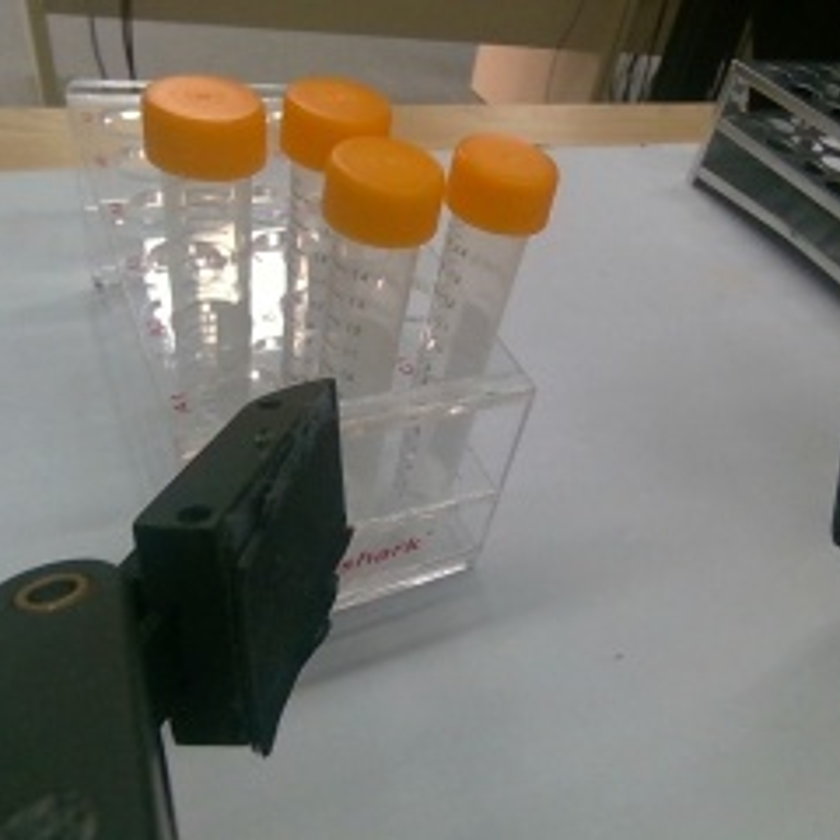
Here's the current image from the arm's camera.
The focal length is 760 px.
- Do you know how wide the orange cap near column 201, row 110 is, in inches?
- 0.8 inches.
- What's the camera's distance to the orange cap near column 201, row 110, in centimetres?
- 13.0 centimetres.
